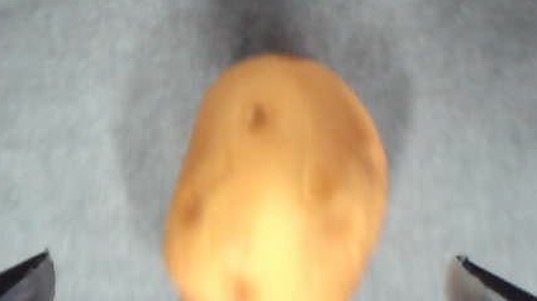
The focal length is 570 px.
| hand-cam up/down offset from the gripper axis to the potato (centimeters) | up 0.2 |
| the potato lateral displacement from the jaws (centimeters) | right 0.5 |
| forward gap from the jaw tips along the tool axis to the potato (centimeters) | 2.6 |
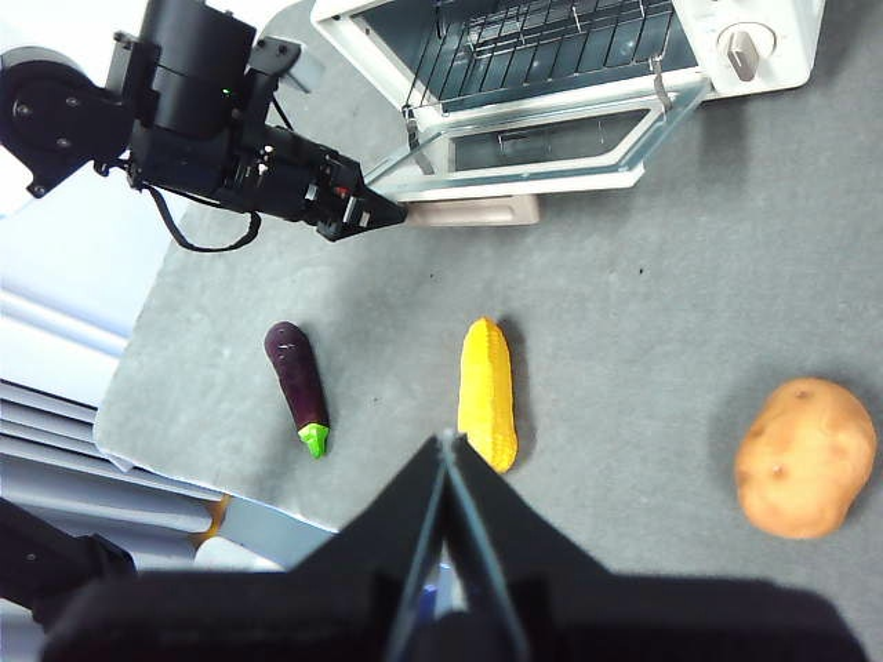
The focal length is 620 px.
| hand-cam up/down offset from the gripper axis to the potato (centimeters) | down 11.3 |
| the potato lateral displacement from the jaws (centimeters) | right 18.9 |
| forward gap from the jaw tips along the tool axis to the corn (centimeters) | 30.4 |
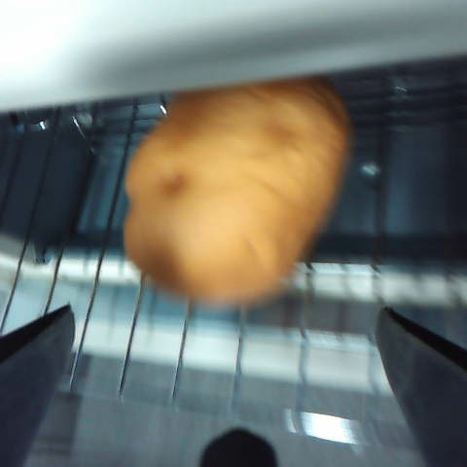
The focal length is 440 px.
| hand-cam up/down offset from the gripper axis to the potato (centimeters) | up 4.2 |
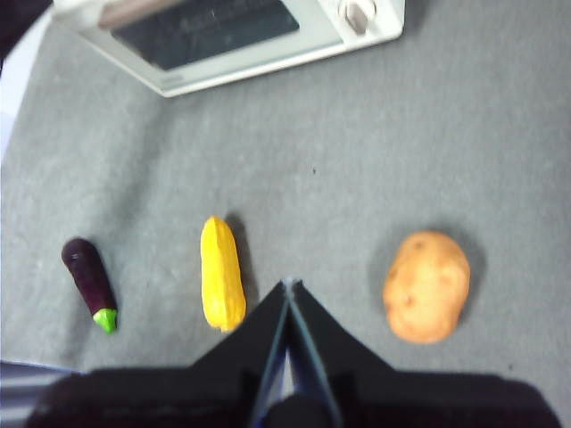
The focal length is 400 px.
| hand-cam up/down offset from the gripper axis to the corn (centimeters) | down 16.3 |
